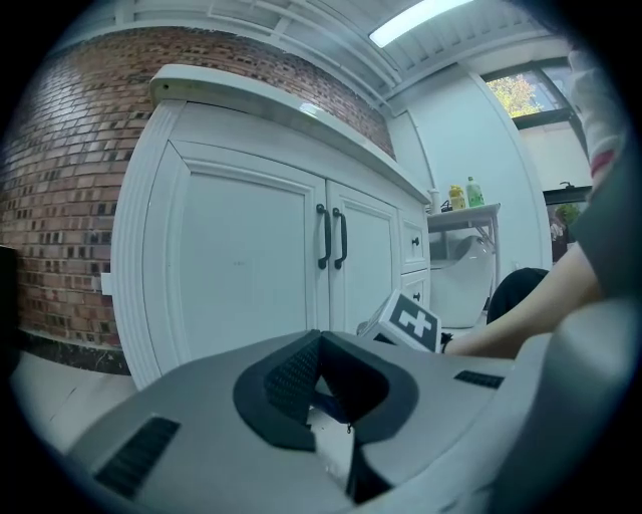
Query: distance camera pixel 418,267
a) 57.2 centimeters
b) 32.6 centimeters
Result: a)
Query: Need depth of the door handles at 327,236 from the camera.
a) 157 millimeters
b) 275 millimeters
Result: b)
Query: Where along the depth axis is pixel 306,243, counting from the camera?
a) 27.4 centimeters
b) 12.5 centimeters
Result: a)
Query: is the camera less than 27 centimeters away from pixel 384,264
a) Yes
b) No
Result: b)
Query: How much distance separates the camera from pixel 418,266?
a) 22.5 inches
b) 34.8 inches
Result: a)
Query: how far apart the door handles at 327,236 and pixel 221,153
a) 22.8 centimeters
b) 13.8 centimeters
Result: a)
